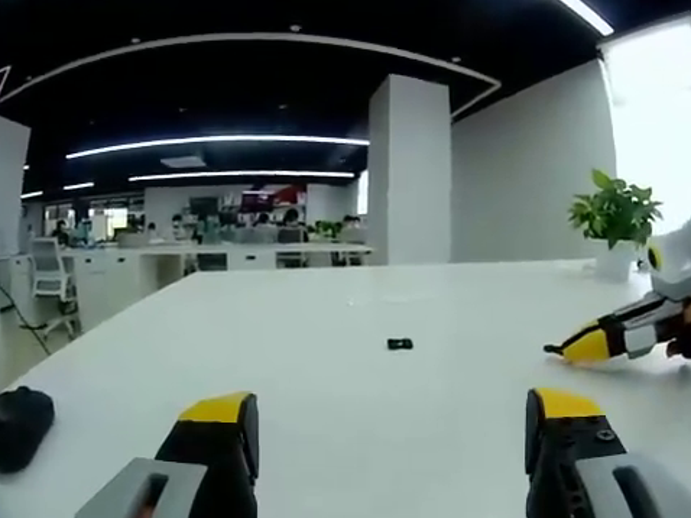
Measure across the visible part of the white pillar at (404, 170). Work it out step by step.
True size ≈ 86.8 cm
Endpoints: (369, 170), (450, 170)
Apparent size = 450 − 369 = 81 px
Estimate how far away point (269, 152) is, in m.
4.92
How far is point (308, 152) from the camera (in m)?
5.06
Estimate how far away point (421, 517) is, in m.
0.10
